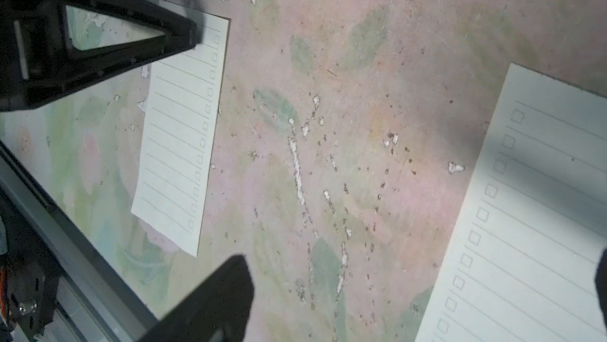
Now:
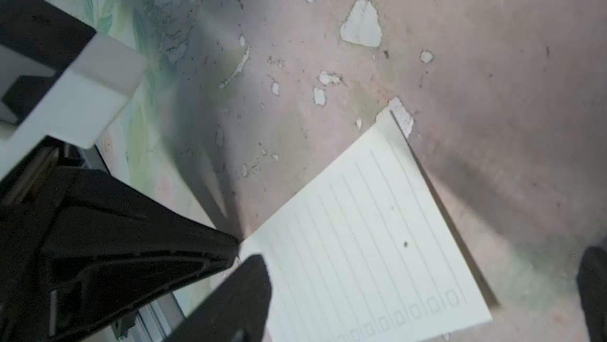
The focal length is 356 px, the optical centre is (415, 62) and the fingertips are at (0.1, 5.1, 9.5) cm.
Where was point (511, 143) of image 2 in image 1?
out of view
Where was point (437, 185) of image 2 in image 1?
[305, 15]
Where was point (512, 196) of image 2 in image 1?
out of view
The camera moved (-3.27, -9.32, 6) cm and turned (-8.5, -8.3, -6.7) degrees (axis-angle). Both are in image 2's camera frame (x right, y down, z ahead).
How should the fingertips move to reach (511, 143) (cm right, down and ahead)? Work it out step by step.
Same point in image 1: out of view, so can't triangulate
Depth by eye: about 10.6 cm
Right of the camera: about 2.9 cm
Down from the camera: about 2.2 cm
From the fingertips = (right, down, depth) - fingertips = (2.9, 2.2, 10.6) - (0.1, 5.1, 9.5) = (2.8, -2.9, 1.1) cm
If I closed now, would that point be between the fingertips? no
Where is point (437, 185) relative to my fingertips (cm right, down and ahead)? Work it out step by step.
Same point in image 1: (305, 15)
Lens distortion: small
Without the rotation = (305, 15) rotated by (8.5, 8.3, 6.7) degrees = (366, -47)
Disparity in y = -47 - 185 = -232 px
Pixels from centre = -47 - 62 = -109 px
Depth = (focal length * move down - pixels from centre * move ahead) / disparity = (356 * (-9.32) - (-109) * 6) / (-232) = (-3317.92 - (-654)) / (-232) = -2663.92 / (-232) = 11.5 cm
Right of the camera: about 0.7 cm
Down from the camera: about 3.7 cm
From the fingertips = (right, down, depth) - fingertips = (0.7, 3.7, 11.5) - (0.1, 5.1, 9.5) = (0.6, -1.4, 2.0) cm
If I closed now, would that point be between the fingertips? no
